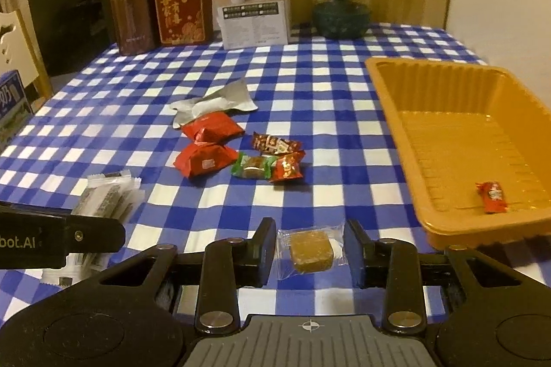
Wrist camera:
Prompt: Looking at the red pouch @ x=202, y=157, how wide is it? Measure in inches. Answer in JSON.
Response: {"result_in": 1.2}

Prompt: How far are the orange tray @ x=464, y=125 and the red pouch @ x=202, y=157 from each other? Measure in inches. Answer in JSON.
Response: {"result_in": 12.5}

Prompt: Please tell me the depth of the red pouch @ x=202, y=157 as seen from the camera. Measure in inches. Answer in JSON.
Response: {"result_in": 12.3}

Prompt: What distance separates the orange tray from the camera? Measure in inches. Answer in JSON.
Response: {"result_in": 15.0}

